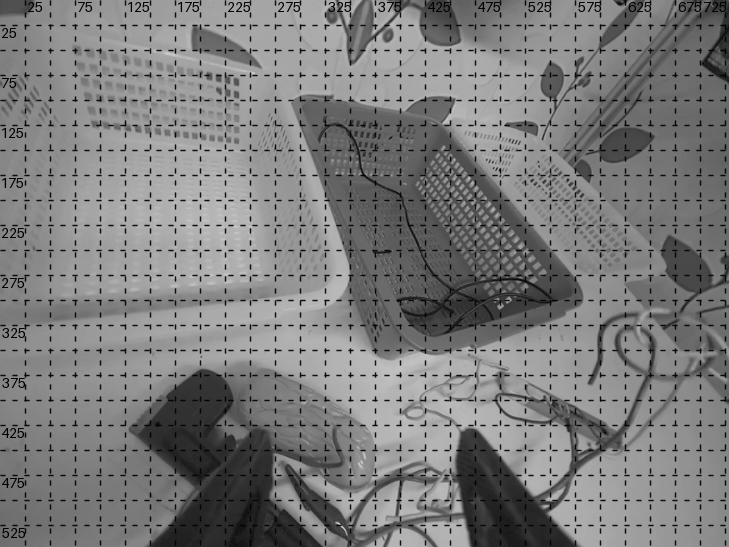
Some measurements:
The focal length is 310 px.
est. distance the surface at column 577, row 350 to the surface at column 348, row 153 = 43.9 centimetres.
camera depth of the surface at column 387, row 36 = 45.1 centimetres.
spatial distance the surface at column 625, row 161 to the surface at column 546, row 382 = 56.9 centimetres.
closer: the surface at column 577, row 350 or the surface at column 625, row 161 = The surface at column 577, row 350.
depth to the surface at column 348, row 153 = 46.5 centimetres.
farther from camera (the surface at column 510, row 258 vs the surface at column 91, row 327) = The surface at column 510, row 258.
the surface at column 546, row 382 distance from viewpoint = 39.3 centimetres.
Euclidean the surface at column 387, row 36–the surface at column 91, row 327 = 49.2 centimetres.
